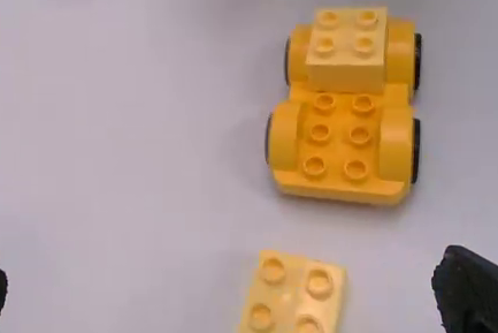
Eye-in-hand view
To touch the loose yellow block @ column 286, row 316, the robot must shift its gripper 0.024 m right, 0.058 m down and 0.035 m forward.
